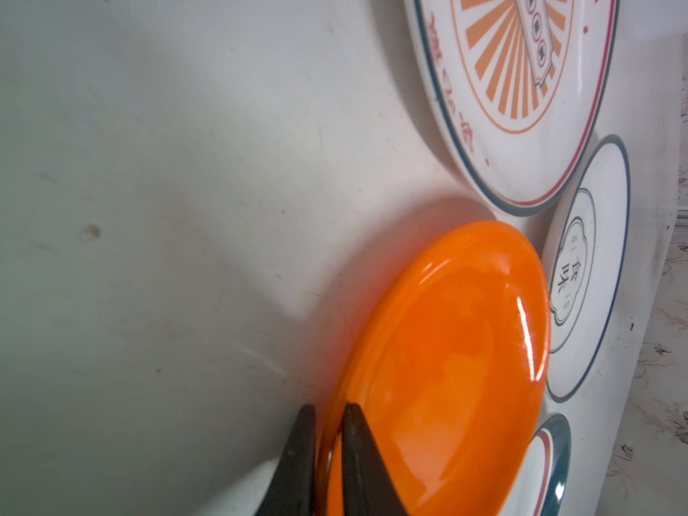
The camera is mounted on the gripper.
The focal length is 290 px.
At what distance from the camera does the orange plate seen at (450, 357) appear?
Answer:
132 millimetres
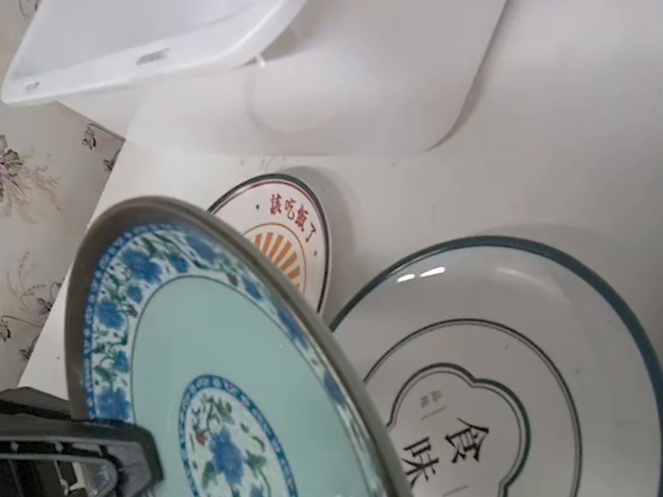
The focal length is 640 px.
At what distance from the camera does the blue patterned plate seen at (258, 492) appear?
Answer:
165 millimetres
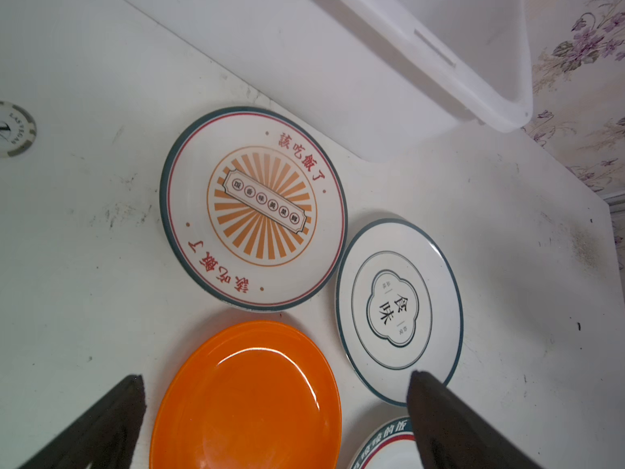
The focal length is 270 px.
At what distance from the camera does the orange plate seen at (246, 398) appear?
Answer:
218 millimetres
